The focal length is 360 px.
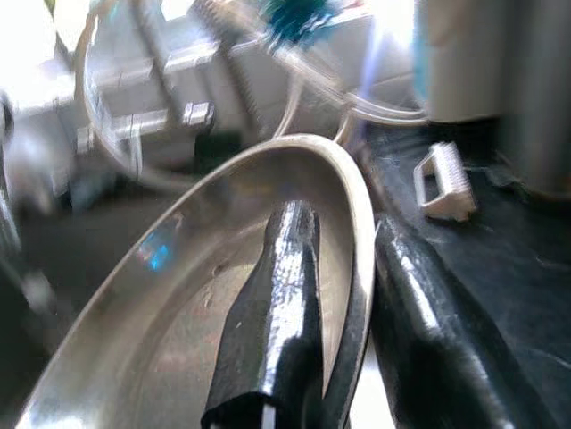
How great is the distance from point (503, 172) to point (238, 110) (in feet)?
0.958

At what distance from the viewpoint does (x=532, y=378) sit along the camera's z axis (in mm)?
158

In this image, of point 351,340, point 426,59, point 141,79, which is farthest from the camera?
point 141,79

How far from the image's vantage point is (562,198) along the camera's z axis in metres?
0.236

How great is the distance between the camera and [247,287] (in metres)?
0.070

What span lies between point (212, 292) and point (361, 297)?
132mm

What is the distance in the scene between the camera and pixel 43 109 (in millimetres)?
451

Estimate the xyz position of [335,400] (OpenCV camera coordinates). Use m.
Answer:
(0.009, 0.034, 0.063)

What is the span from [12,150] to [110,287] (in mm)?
388

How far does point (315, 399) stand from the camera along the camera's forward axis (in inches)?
2.38

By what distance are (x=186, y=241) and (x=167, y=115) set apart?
0.254 meters

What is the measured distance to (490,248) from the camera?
0.742ft

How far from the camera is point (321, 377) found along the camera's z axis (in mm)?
63

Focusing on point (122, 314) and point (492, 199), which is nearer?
point (122, 314)

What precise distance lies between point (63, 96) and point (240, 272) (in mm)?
399

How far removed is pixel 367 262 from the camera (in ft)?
0.262

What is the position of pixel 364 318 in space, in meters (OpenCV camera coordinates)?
(0.016, 0.022, 0.071)

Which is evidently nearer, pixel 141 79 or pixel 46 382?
pixel 46 382

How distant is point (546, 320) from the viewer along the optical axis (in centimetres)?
17.8

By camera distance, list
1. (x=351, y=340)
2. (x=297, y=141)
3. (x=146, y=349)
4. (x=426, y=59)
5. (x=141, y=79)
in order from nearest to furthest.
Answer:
(x=351, y=340) < (x=297, y=141) < (x=146, y=349) < (x=426, y=59) < (x=141, y=79)

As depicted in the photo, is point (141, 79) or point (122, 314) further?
point (141, 79)

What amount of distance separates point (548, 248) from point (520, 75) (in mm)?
114

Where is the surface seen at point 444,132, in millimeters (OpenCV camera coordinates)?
(163, -76, 363)
